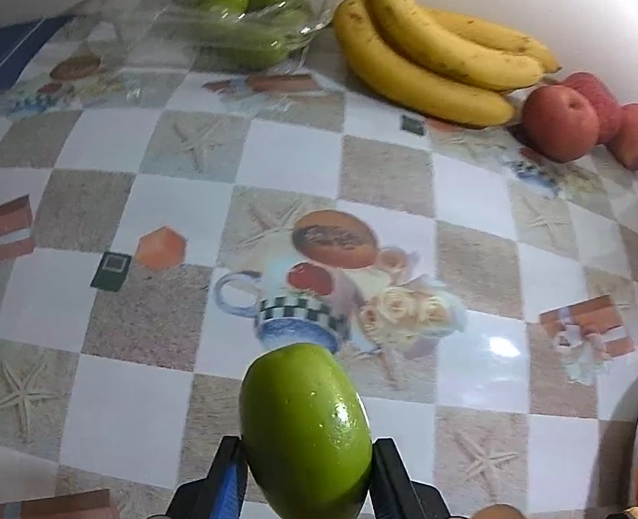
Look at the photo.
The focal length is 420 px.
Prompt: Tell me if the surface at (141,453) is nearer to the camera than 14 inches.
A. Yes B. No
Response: A

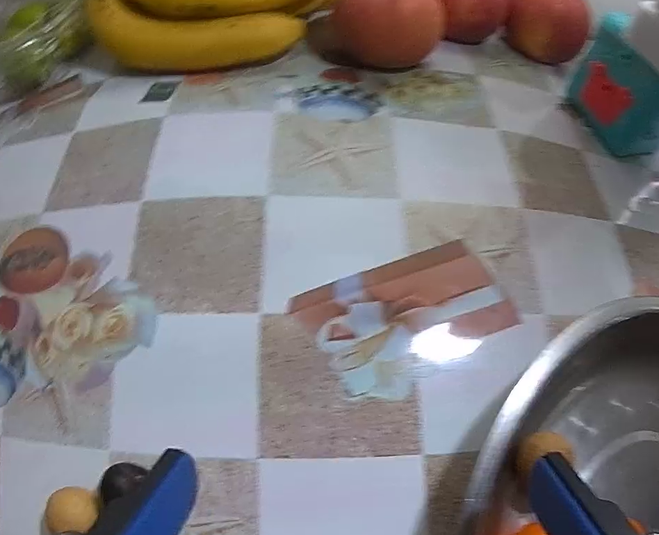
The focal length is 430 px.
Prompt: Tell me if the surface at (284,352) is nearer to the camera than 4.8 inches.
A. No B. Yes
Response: A

